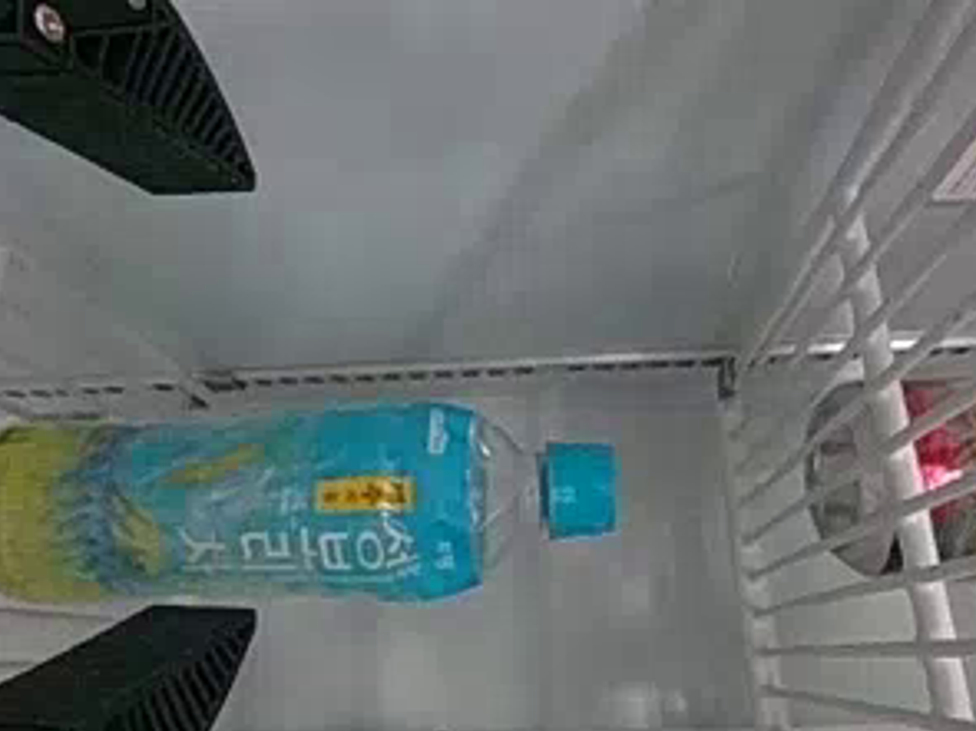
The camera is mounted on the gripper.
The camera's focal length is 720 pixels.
The cap at x=580, y=464 has a width of 2.2 centimetres.
